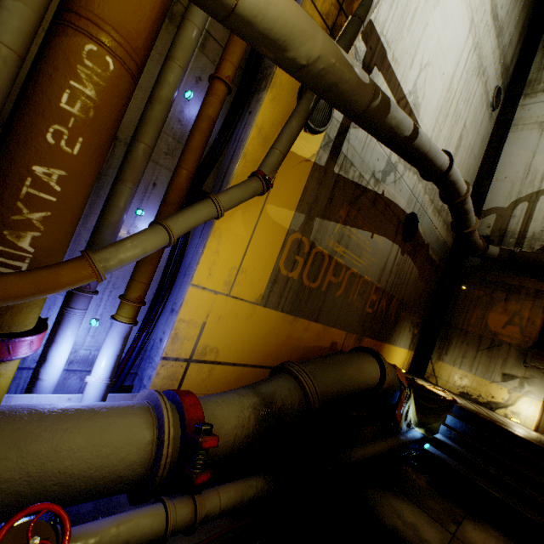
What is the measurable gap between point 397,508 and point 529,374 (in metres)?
7.05

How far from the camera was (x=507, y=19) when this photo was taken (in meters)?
9.09

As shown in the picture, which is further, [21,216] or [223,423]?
[223,423]

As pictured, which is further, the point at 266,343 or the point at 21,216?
the point at 266,343

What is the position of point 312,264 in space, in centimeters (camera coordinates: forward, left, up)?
(526, -78, 14)

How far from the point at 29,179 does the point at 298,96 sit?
365 centimetres

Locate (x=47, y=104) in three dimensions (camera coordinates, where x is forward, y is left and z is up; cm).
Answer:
(228, 189, 140)

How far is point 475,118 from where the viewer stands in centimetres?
911

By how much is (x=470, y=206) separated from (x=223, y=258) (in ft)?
21.6

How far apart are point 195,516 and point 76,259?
8.00 ft

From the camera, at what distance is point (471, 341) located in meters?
9.13

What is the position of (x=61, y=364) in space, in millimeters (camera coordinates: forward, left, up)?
(2979, 2304, -1010)

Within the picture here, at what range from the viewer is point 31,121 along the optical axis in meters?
2.27

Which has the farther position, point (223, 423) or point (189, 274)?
point (189, 274)

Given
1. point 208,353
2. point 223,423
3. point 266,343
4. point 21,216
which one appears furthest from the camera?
point 266,343

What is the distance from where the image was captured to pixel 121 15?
244 cm

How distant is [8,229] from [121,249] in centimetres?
85

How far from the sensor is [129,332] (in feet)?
11.1

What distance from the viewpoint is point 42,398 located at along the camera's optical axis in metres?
2.87

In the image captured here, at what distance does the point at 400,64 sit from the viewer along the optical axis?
18.9ft

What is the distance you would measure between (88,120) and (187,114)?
1498 mm

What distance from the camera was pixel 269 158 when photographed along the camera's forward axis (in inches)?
144

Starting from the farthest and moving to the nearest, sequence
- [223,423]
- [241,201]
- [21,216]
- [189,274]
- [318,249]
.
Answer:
[318,249] → [189,274] → [241,201] → [223,423] → [21,216]
